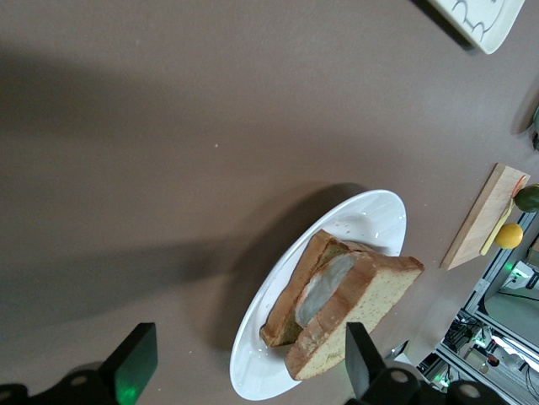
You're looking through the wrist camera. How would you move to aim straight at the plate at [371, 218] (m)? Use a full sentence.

In the wrist camera view, aligning the jaws with the plate at [371, 218] takes a move of 0.102 m right and 0.038 m up.

